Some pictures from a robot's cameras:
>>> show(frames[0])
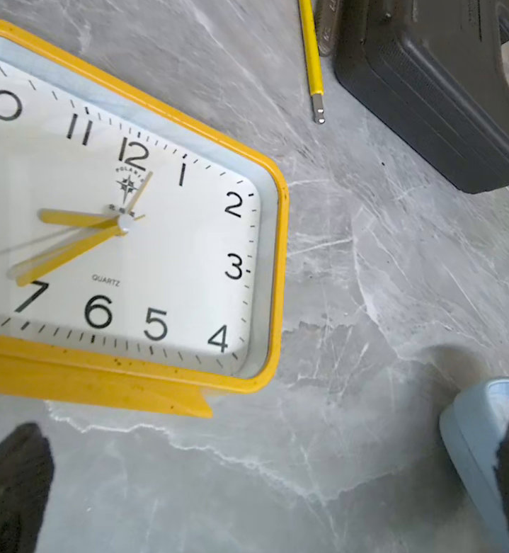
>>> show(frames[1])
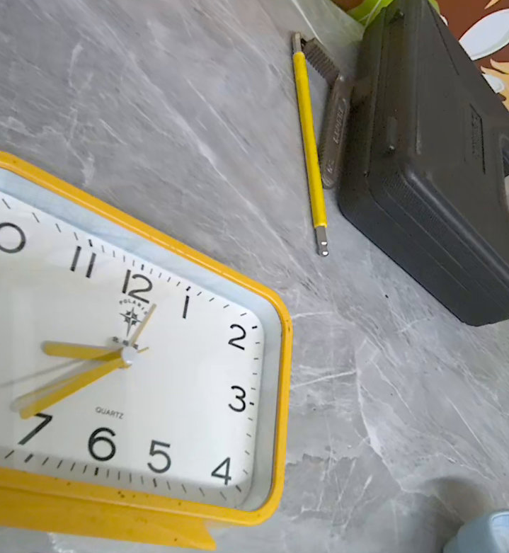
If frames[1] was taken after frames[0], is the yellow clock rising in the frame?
no
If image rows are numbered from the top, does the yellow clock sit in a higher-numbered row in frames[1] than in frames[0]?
yes
